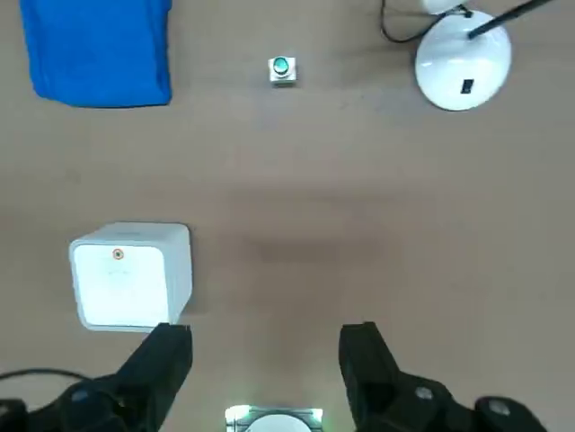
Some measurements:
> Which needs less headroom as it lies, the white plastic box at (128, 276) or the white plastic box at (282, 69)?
white plastic box at (282, 69)
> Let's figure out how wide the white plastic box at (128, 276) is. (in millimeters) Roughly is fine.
178
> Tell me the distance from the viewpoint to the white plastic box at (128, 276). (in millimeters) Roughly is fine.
510
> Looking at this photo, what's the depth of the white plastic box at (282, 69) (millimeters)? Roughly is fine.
473
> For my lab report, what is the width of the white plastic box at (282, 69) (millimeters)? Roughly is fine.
39
